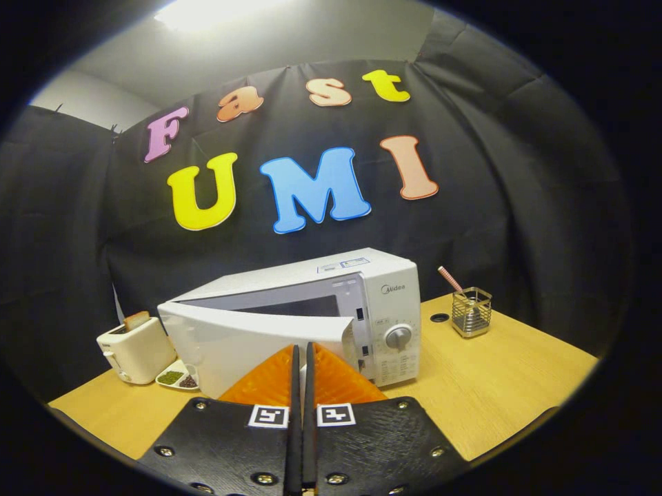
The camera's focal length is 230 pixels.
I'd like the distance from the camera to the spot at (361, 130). 73.0 cm
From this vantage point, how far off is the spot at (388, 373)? 28.9 cm
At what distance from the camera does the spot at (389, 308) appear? 28.1 cm
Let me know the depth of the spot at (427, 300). 72.8 cm
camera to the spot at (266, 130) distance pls 72.3 cm
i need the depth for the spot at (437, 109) 69.9 cm
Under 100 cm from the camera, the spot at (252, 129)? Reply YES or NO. YES
